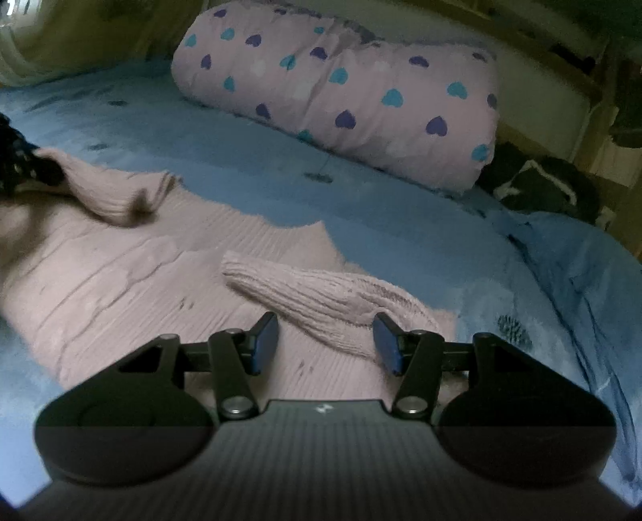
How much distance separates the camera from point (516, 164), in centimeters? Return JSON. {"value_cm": 84.2}
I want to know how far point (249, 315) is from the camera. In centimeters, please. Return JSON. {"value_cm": 15.0}
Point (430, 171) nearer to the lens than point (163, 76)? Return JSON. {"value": true}
